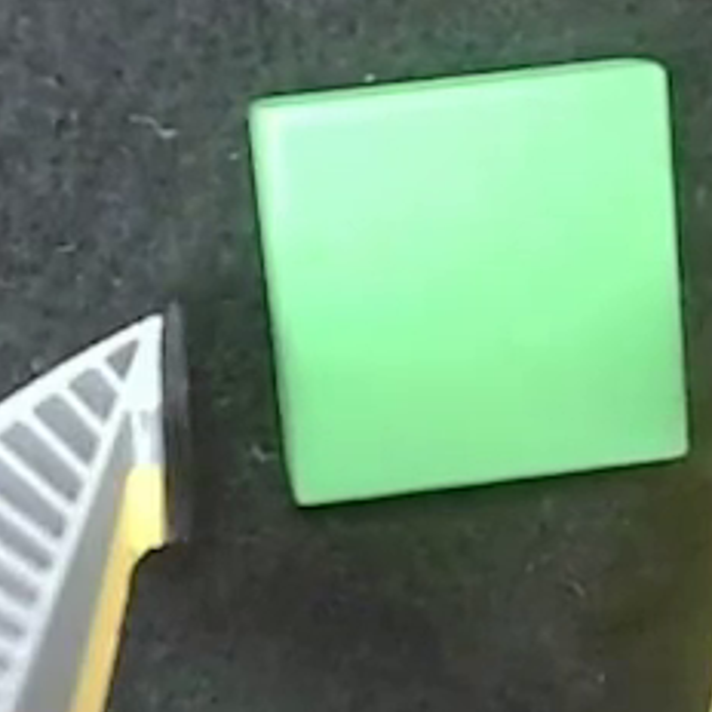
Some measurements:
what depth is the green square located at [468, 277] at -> roughly 0.13m
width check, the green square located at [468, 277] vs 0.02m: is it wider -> yes
